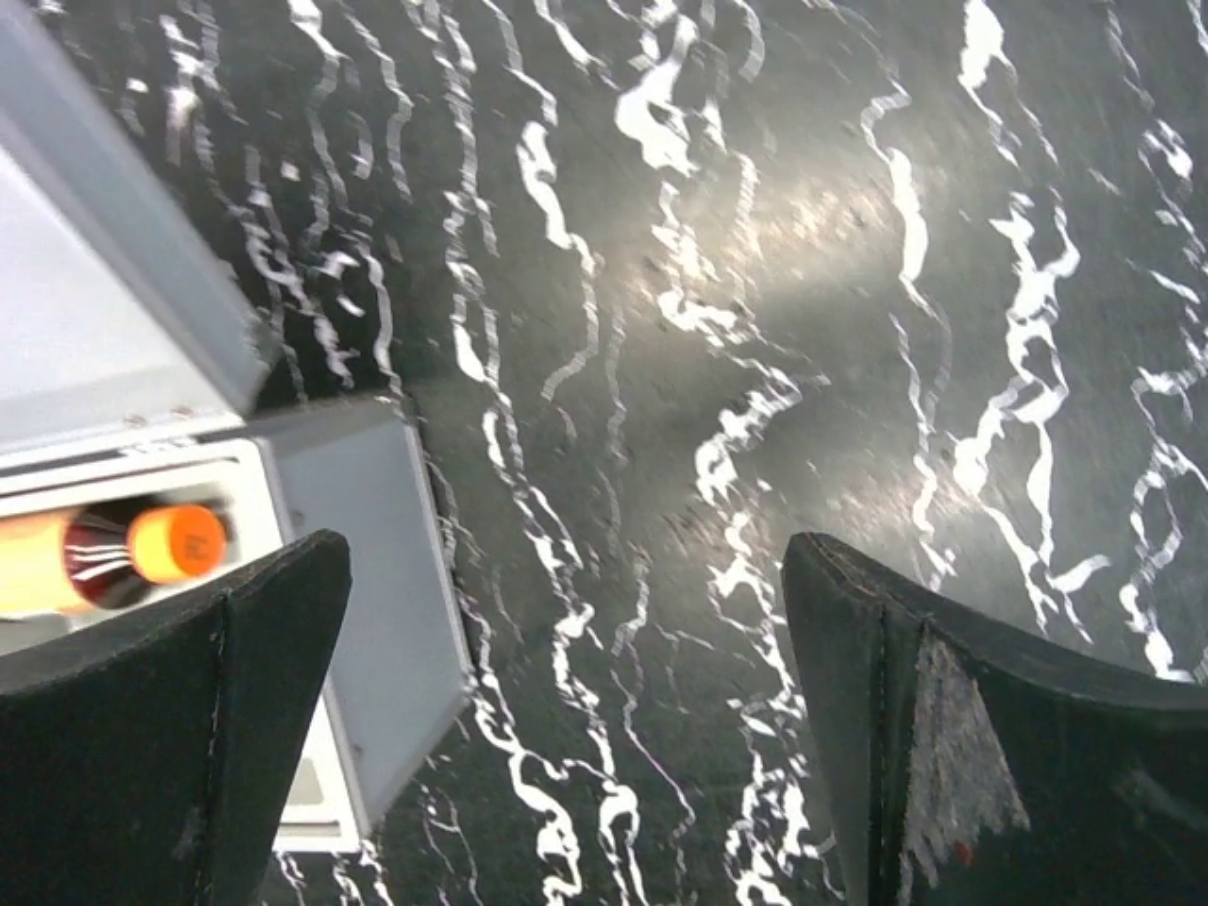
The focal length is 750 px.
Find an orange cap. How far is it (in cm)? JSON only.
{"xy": [178, 542], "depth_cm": 27.3}
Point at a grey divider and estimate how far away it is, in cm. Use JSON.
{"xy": [346, 461], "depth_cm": 30.3}
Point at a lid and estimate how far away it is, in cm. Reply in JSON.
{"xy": [99, 218], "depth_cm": 20.1}
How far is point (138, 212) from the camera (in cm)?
21.5
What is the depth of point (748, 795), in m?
0.366
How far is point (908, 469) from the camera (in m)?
0.315
